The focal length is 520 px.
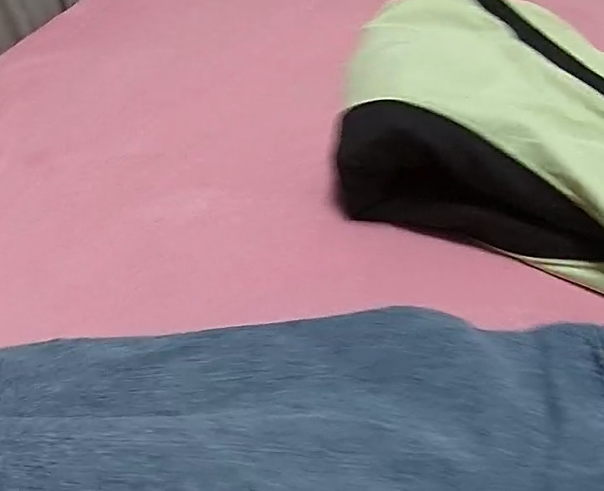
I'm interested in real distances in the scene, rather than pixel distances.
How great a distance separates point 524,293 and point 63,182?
0.358 meters

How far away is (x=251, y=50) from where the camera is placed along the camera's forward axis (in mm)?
544

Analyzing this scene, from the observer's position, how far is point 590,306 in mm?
284

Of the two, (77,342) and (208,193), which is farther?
(208,193)

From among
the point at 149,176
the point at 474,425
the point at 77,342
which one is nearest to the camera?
the point at 474,425

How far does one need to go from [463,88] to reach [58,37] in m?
0.623

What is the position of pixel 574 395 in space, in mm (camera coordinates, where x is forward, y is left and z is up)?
(229, -142, -65)

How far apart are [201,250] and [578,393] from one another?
23.9 cm

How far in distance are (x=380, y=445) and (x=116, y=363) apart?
0.138 meters

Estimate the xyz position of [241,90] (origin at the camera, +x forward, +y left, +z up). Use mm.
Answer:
(479, 51, 151)

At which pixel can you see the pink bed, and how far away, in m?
(112, 182), 0.392 m

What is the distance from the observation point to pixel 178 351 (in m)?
0.251

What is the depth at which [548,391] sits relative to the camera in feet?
0.757

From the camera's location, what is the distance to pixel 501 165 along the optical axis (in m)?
0.301

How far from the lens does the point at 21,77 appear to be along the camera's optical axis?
1.958ft

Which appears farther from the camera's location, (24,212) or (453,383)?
(24,212)

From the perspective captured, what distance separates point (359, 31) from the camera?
57.0cm

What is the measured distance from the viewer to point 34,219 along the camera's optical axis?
0.370 meters
